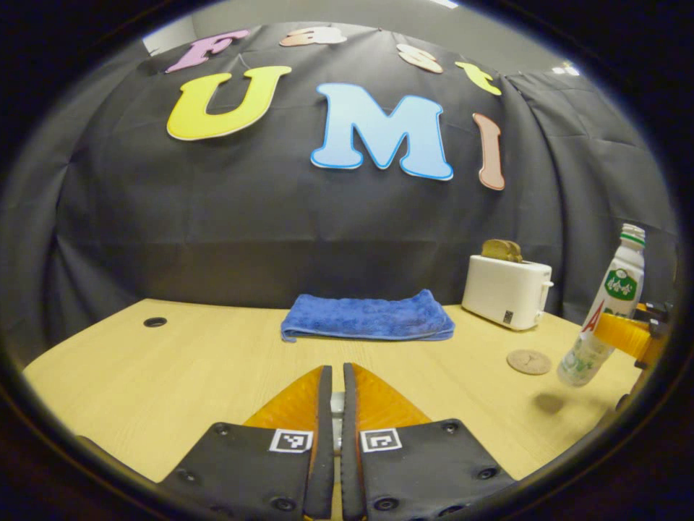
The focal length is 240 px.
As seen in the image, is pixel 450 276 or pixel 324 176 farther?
pixel 450 276

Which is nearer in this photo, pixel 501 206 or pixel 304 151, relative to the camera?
pixel 304 151

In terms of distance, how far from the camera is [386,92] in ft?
1.602

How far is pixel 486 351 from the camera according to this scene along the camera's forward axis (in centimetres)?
35.1

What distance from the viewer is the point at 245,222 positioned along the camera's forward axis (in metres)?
0.482

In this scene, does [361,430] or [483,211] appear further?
[483,211]

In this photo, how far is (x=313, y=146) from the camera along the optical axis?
1.577 ft

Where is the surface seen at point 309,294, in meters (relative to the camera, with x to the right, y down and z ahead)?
(-0.093, 0.094, 0.556)

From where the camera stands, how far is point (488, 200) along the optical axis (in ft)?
1.931

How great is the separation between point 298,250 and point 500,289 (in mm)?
490

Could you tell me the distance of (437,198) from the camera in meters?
0.553

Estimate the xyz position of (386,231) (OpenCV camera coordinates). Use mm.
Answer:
(95, -80, 544)

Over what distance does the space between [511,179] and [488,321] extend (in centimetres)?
54.1

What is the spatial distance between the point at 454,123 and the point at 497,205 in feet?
1.043

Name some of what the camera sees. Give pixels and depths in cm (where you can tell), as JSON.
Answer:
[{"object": "bottle", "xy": [606, 303]}, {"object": "wooden table", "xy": [158, 376], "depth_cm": 21.1}, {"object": "white toaster", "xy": [507, 291], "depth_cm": 43.5}, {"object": "teapot lid", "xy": [338, 407], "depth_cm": 8.3}, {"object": "round cork coaster", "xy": [528, 362]}, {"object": "folded blue towel", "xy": [368, 317], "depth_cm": 46.3}]

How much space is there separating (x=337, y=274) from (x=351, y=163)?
30.2cm

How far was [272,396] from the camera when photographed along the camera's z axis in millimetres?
238

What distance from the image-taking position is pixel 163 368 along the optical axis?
23.4cm
